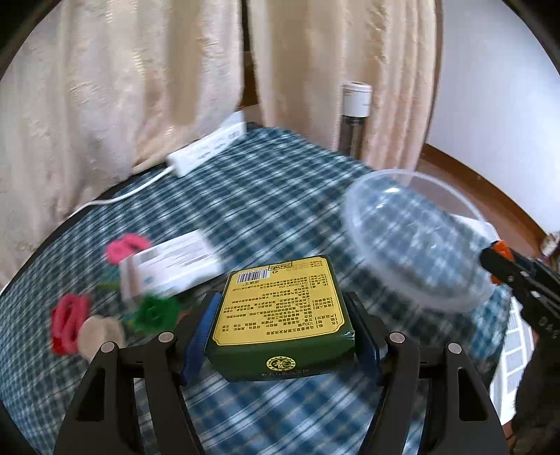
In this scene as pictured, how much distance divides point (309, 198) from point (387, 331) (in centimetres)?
23.4

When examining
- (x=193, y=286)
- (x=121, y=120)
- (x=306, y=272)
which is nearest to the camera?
(x=306, y=272)

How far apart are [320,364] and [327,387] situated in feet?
0.287

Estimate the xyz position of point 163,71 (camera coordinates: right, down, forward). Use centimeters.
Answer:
(-23.9, -33.7, 29.0)

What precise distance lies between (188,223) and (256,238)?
4.05 inches

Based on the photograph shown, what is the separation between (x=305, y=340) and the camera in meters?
0.079

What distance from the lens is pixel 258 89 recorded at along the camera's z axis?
0.429 meters

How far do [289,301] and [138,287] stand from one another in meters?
0.151

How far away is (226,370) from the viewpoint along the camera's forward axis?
8.5cm

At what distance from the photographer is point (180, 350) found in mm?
67

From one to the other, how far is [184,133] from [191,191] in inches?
4.47

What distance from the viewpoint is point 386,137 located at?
967 millimetres

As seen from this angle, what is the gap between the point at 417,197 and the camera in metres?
0.290

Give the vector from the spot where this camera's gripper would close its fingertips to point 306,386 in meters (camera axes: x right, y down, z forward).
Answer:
(0.021, 0.085, 0.011)

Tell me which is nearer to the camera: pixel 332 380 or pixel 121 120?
pixel 332 380

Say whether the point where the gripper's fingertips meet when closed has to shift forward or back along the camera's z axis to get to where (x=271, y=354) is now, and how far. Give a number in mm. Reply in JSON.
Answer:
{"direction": "back", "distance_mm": 51}

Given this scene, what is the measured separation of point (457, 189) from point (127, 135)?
241.2 centimetres

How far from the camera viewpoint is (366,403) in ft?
0.412

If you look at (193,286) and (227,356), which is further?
(193,286)

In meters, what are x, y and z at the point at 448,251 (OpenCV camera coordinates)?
(0.218, 0.019, 0.218)

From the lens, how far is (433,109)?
1562 mm

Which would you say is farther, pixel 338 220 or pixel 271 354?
pixel 338 220

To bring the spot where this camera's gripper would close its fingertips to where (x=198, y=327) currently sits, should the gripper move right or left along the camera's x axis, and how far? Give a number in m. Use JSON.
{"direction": "left", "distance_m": 0.035}

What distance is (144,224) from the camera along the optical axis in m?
0.280

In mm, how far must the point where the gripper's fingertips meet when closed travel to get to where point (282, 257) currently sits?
100

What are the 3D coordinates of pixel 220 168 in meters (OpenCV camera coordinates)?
(-0.109, -0.124, 0.364)

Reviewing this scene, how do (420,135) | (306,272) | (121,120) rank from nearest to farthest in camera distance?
(306,272)
(121,120)
(420,135)
